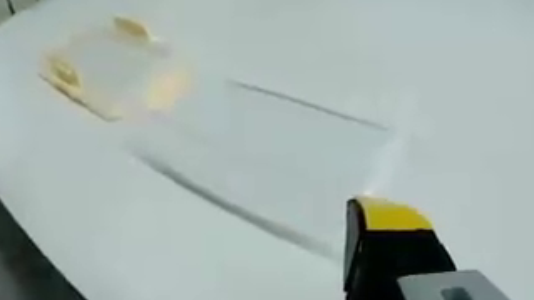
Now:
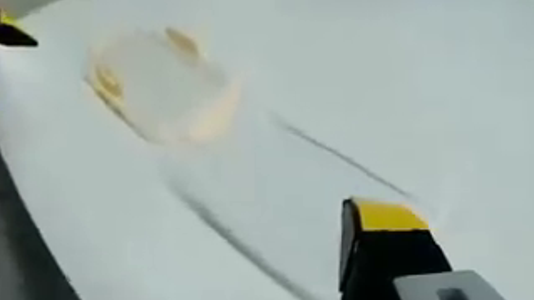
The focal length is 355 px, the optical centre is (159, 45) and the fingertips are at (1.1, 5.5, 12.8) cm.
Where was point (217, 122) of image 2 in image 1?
[172, 92]
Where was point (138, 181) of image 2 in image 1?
[102, 156]
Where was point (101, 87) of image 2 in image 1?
[58, 80]
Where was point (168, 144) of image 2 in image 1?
[127, 119]
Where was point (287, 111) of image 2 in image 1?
[239, 72]
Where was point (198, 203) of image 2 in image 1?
[163, 165]
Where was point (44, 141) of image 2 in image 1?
[12, 138]
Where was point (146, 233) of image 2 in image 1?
[117, 201]
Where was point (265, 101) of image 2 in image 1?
[217, 69]
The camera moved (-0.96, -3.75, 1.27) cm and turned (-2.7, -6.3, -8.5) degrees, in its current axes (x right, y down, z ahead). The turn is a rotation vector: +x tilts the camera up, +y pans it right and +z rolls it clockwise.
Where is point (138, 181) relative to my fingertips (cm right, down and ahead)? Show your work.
In image 1: (102, 156)
Lens distortion: small
Without the rotation = (102, 156) rotated by (2.7, 6.3, 8.5) degrees = (128, 130)
Parallax in y = 130 - 181 = -51 px
Pixels from centre = 130 - 45 = 85 px
Depth = (focal length * move down - pixels from centre * move ahead) / parallax = (355 * (-3.75) - 85 * 1.27) / (-51) = (-1331.25 - 107.95) / (-51) = -1439.2 / (-51) = 28.2 cm
Right of the camera ~ -1.8 cm
Down from the camera ~ 11.5 cm
Offset = (right, down, depth) - fingertips = (-1.8, 11.5, 28.2) - (1.1, 5.5, 12.8) = (-2.9, 6.0, 15.4) cm
Would closing now pinch that exact spot? no
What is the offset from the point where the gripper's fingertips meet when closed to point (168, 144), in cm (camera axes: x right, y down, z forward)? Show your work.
In image 1: (127, 119)
Lens distortion: small
Without the rotation = (127, 119) rotated by (2.7, 6.3, 8.5) degrees = (157, 99)
Parallax in y = 99 - 144 = -45 px
Pixels from centre = 99 - 45 = 54 px
Depth = (focal length * move down - pixels from centre * move ahead) / parallax = (355 * (-3.75) - 54 * 1.27) / (-45) = (-1331.25 - 68.58) / (-45) = -1399.83 / (-45) = 31.1 cm
Right of the camera ~ 0.8 cm
Down from the camera ~ 9.0 cm
Offset = (right, down, depth) - fingertips = (0.8, 9.0, 31.1) - (1.1, 5.5, 12.8) = (-0.3, 3.5, 18.3) cm
Would closing now pinch that exact spot? no
